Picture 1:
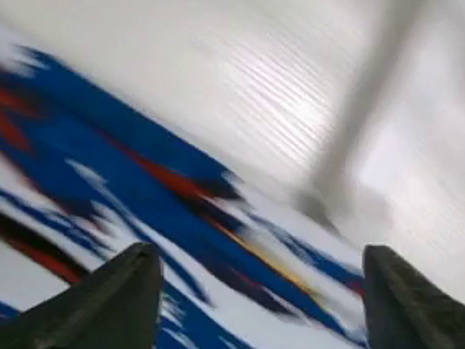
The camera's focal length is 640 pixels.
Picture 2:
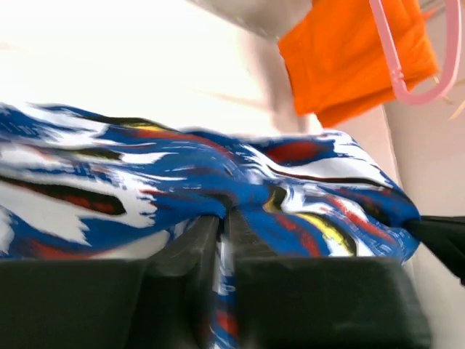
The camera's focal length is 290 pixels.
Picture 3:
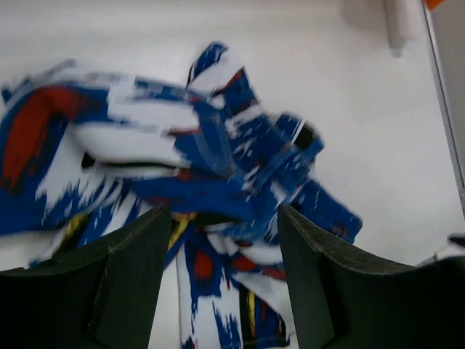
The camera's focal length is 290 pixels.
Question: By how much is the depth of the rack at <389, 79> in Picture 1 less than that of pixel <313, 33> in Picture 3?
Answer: 15.0 centimetres.

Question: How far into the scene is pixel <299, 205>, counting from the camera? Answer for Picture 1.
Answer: 31.1 centimetres.

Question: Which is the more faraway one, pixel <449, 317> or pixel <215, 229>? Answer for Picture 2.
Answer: Pixel <449, 317>.

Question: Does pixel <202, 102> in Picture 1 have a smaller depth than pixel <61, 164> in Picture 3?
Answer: No.

